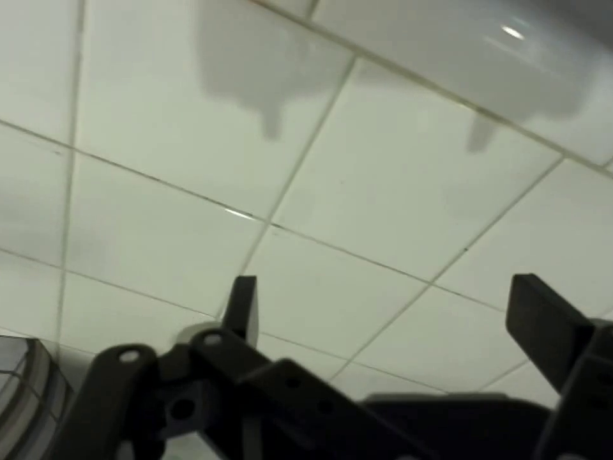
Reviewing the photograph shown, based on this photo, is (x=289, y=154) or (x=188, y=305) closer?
(x=289, y=154)

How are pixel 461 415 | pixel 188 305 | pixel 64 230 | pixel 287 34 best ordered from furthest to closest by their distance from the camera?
pixel 188 305 > pixel 64 230 > pixel 287 34 > pixel 461 415

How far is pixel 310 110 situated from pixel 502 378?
0.282 metres

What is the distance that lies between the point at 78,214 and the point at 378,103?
19.4cm

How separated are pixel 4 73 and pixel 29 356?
268 mm

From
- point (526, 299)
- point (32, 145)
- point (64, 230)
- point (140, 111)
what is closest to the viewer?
point (526, 299)

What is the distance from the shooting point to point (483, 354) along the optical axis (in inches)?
14.03

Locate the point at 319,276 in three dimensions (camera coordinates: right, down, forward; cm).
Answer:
(0.8, 3.1, 30.9)

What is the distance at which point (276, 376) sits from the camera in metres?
0.093

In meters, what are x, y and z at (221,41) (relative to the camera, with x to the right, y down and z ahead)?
(-0.037, -0.081, 0.202)

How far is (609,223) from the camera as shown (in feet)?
0.839

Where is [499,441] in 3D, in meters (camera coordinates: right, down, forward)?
(0.035, 0.038, 0.085)

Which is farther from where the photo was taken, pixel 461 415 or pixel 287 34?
pixel 287 34

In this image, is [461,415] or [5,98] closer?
[461,415]

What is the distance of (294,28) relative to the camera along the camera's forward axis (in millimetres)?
196

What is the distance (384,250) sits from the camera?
286 millimetres

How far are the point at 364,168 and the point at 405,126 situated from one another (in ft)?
0.101

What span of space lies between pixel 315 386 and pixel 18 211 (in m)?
0.273

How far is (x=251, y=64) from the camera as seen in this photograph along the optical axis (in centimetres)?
20.9

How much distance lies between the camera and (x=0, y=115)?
0.239 m

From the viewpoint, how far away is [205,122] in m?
0.232

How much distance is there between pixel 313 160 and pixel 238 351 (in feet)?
0.489

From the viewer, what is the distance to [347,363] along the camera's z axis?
384 mm
